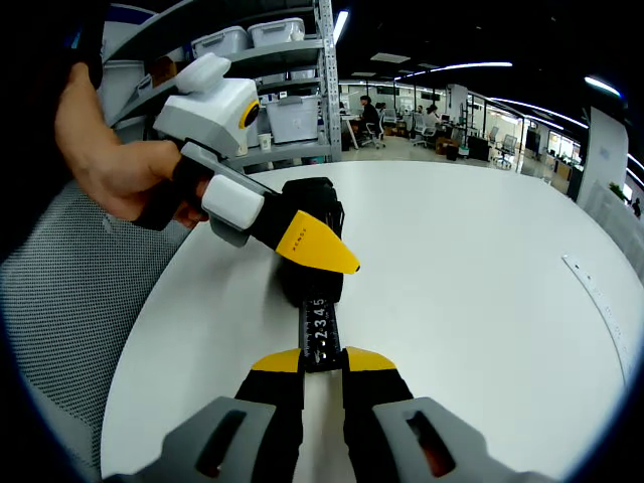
Prompt: If I'm looking through this camera, how far away is the black tape measure case, in inches? (Use "NOT_FOUND" if it's out of view.)
Response: 6.2

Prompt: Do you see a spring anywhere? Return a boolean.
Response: false

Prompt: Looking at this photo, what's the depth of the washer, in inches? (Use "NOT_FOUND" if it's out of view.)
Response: NOT_FOUND

